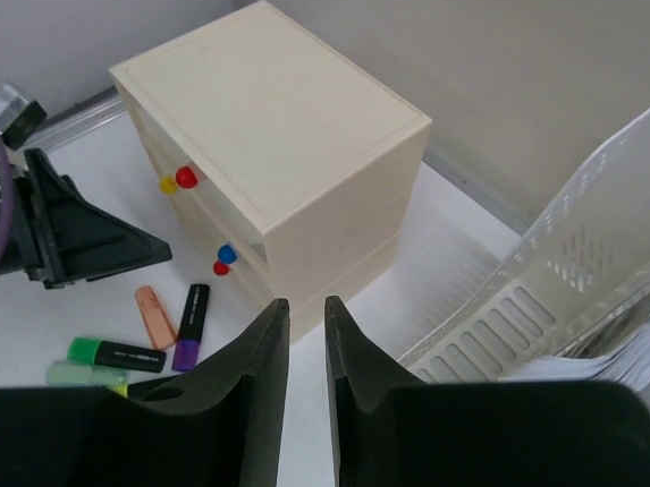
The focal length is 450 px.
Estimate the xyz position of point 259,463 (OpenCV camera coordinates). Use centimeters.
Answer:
(-1.2, 4.0, 7.9)

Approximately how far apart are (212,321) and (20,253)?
9.69 inches

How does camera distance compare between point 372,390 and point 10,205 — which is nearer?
point 372,390

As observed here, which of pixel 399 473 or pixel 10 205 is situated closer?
pixel 399 473

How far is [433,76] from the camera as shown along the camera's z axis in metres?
0.581

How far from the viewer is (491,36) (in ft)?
1.591

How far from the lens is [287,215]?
30.6 centimetres

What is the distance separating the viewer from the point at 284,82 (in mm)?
380

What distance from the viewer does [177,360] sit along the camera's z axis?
0.479 metres

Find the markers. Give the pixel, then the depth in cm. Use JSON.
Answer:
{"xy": [157, 336], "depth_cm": 49.5}

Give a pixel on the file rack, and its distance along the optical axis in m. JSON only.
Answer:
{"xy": [593, 246], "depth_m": 0.429}

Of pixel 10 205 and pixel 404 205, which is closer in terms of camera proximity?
pixel 10 205

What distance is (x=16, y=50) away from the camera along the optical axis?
657mm

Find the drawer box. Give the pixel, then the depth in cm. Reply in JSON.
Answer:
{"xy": [276, 121], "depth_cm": 35.4}

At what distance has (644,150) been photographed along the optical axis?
338 millimetres

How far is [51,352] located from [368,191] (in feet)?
1.317

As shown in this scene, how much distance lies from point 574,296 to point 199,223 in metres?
0.415

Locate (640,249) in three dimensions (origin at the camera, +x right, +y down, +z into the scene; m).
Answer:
(0.274, 0.005, 0.387)

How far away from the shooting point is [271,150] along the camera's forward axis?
0.338 m

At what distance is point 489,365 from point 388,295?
0.448ft
